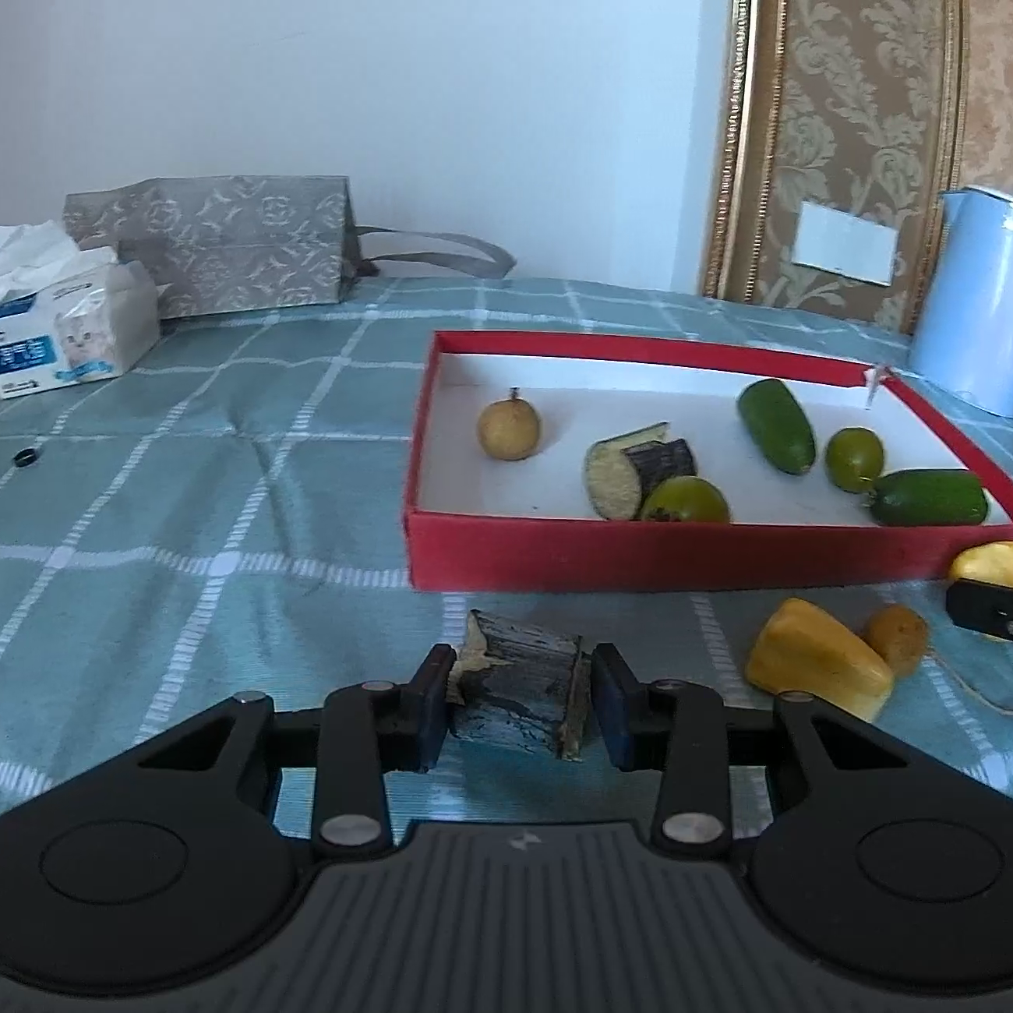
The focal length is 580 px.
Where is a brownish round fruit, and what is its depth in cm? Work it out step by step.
Location: (510, 427)
Edge pixels: (482, 448), (536, 412)
Apparent size = √((536 - 482)² + (448 - 412)²) = 65 px
True size ≈ 2.9 cm
Depth = focal length · true size / apparent size = 580 · 2.9 / 65 = 25.9 cm
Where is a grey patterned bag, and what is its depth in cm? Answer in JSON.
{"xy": [232, 244], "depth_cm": 42.1}
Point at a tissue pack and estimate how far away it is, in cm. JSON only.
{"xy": [85, 329], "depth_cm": 31.3}
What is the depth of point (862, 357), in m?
0.51
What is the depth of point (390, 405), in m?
0.32
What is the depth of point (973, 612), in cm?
17.1
